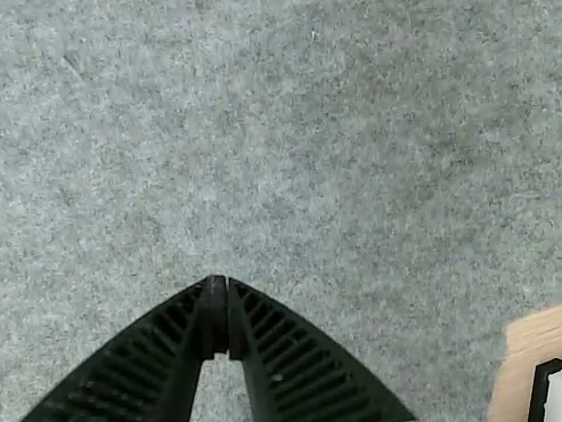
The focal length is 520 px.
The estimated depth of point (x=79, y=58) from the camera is 11.8 inches.
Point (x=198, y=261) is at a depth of 11.3 inches.
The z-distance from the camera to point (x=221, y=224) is 11.4 inches.
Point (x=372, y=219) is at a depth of 11.4 inches.
